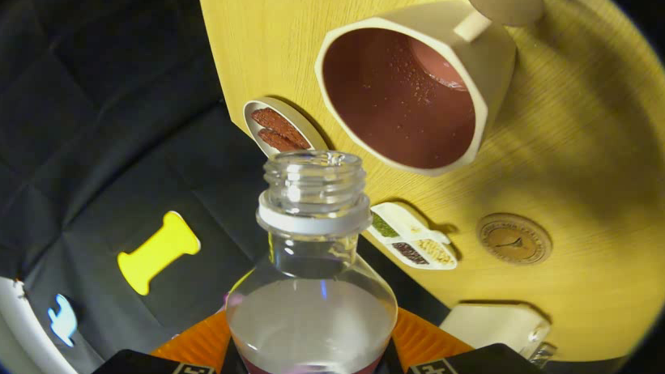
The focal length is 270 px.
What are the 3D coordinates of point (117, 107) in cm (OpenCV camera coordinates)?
(-67.4, -30.3, 60.2)

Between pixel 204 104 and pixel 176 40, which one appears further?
pixel 204 104

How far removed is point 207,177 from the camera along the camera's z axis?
73.8cm

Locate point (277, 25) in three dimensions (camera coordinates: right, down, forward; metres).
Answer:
(-0.057, -0.209, 0.240)

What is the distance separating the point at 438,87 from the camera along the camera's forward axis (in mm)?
151

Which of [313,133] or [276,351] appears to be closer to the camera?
[276,351]

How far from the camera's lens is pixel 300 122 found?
341mm

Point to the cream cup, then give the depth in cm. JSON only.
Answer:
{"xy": [416, 87], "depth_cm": 15.0}

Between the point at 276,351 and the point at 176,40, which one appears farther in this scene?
the point at 176,40

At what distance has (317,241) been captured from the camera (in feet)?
0.250

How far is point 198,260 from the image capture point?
2.055 feet

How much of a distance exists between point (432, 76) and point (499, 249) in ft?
0.824

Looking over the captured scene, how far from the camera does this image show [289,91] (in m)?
0.344

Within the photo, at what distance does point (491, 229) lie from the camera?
0.261 m

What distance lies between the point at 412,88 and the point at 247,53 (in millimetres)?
289

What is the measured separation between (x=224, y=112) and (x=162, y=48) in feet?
1.195

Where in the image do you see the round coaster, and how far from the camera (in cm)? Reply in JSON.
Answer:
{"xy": [513, 239], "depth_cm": 24.2}

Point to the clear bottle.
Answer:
(312,298)

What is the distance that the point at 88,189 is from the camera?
64.7 centimetres

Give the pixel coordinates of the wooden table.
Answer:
(598,136)

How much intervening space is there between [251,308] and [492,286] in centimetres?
40.6
